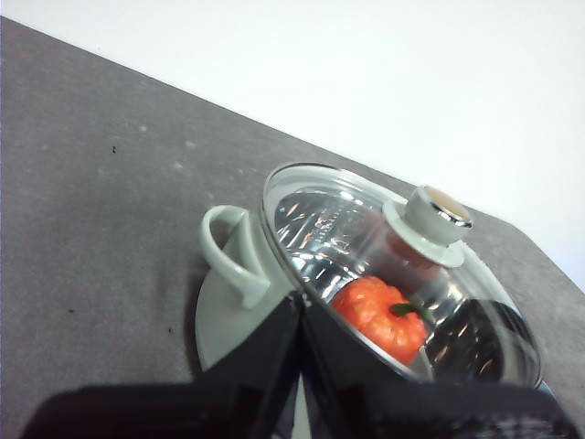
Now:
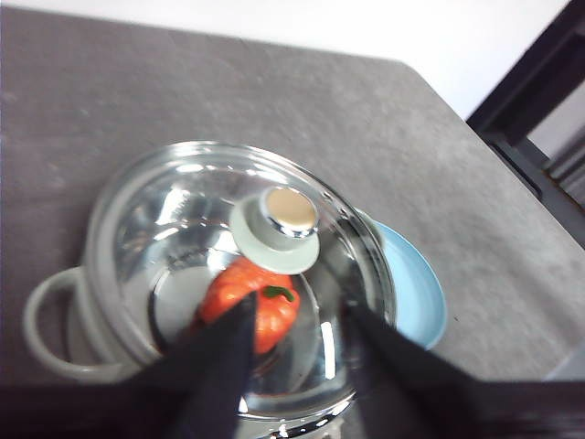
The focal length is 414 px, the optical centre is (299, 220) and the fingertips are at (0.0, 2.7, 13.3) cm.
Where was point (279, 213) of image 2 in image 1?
[437, 202]
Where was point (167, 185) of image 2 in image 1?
[322, 200]
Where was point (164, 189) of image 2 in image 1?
[317, 202]
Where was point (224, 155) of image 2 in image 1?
[370, 191]
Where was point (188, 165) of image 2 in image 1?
[341, 190]
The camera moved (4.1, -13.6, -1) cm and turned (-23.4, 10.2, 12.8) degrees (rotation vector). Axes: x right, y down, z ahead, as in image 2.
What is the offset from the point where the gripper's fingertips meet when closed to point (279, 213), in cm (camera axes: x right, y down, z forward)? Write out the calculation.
Match in image 1: (437, 202)
Lens distortion: small
Without the rotation = (437, 202) rotated by (23.4, -10.2, -12.8) degrees = (342, -1)
Parallax in y = -1 − 213 = -214 px
Pixels from centre = -1 − 220 = -221 px
Depth = (focal length × move down − pixels from centre × move ahead) ÷ parallax = (414 × (-13.6) − (-221) × (-1)) ÷ (-214) = (-5630.4 − 221) ÷ (-214) = -5851.4 ÷ (-214) = 27.3 cm
Right of the camera = (x − centre x) × depth ÷ focal length = (279 − 299) × 27.3 ÷ 414 = -1.3 cm
Down from the camera = (y − centre y) × depth ÷ focal length = (213 − 220) × 27.3 ÷ 414 = -0.5 cm
From the fingertips = (right, down, depth) − fingertips = (-1.3, -0.5, 27.3) − (0.0, 2.7, 13.3) = (-1.3, -3.2, 14.0) cm
Is that point where the fingertips would close? no
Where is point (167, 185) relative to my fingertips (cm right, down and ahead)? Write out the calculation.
Match in image 1: (322, 200)
Lens distortion: small
Without the rotation = (322, 200) rotated by (23.4, -10.2, -12.8) degrees = (220, 20)
Parallax in y = 20 − 185 = -165 px
Pixels from centre = 20 − 220 = -200 px
Depth = (focal length × move down − pixels from centre × move ahead) ÷ parallax = (414 × (-13.6) − (-200) × (-1)) ÷ (-165) = (-5630.4 − 200) ÷ (-165) = -5830.4 ÷ (-165) = 35.3 cm
Right of the camera = (x − centre x) × depth ÷ focal length = (167 − 299) × 35.3 ÷ 414 = -11.3 cm
Down from the camera = (y − centre y) × depth ÷ focal length = (185 − 220) × 35.3 ÷ 414 = -3.0 cm
From the fingertips = (right, down, depth) − fingertips = (-11.3, -3.0, 35.3) − (0.0, 2.7, 13.3) = (-11.3, -5.7, 22.0) cm
Is that point where the fingertips would close? no
